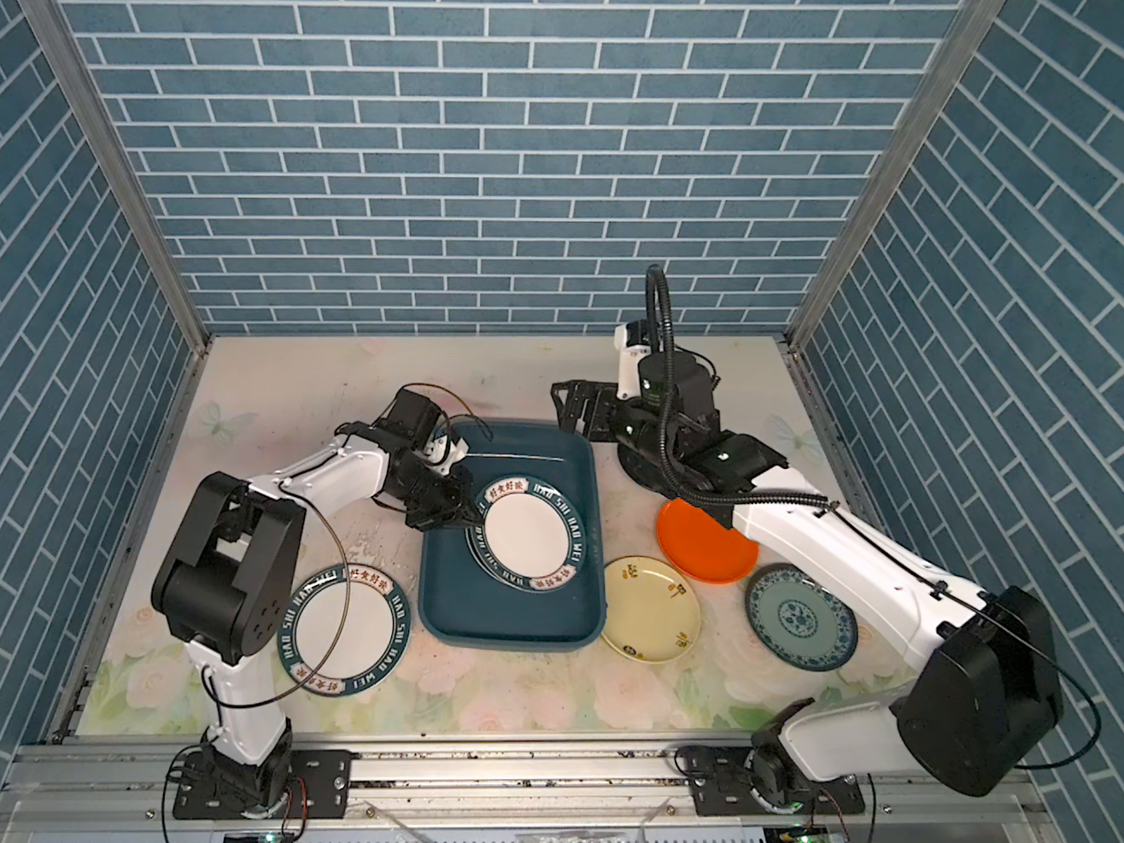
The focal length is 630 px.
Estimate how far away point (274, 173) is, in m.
1.018
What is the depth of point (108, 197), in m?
1.003
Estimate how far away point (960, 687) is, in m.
0.408
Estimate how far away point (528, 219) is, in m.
1.079
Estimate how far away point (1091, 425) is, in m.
0.681
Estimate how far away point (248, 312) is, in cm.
124.8
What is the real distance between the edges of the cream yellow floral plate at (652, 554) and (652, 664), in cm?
15.5
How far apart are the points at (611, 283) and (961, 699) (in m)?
0.877
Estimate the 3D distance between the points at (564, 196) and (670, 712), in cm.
78.0
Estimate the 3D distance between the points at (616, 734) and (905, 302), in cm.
77.2
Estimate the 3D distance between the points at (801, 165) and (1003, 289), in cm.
34.7
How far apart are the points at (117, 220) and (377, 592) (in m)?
0.727
